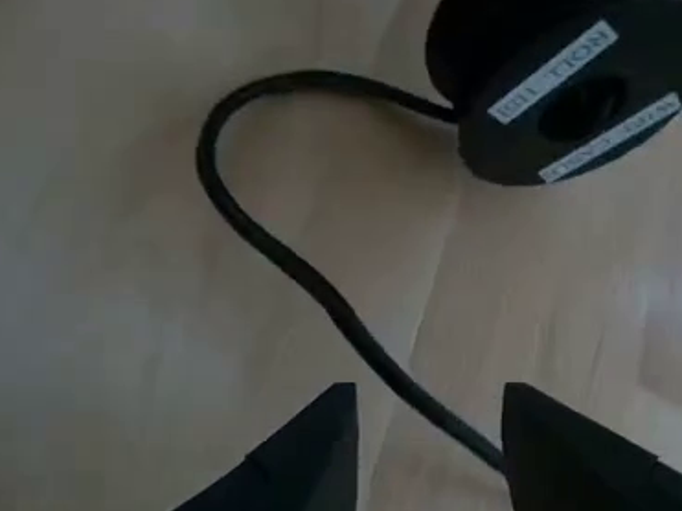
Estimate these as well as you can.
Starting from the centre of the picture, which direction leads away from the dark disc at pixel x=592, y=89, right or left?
left
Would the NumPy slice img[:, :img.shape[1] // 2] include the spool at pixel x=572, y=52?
no
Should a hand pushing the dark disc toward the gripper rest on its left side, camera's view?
no
